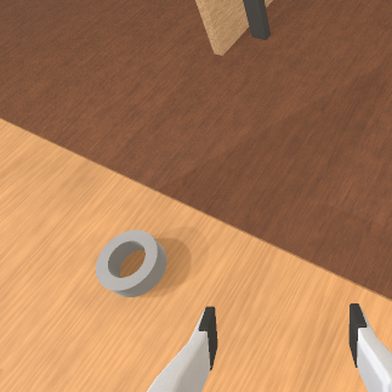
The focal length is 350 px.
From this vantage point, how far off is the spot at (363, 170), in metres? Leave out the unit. 1.177
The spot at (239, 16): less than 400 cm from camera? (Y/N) Y.
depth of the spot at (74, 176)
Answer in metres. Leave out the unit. 0.416
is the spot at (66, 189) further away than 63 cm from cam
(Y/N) N.
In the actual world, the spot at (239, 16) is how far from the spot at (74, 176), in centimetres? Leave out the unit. 167.1
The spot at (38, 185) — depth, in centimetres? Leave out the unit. 42.7
